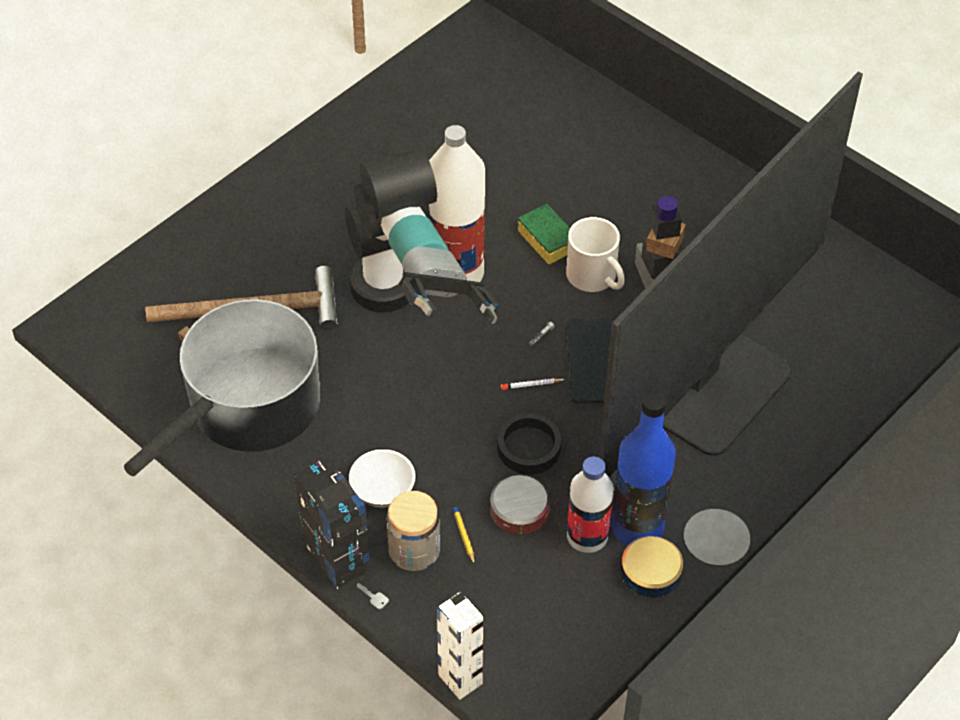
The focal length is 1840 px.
### At what distance from the camera does pixel x=285, y=401 appear? Give it in centimetres. Number only.
266

### How far does the camera sit from the hammer at x=287, y=300? Give it in centimetres. Number only.
287

### is the camera less than 600 cm away from the bottle at x=460, y=201
Yes.

### Check whether the distance from the camera to the can at x=519, y=504 exceeds 400 cm.
No.

### quick q: pixel x=458, y=677 farther from cam than pixel x=340, y=636?
No.

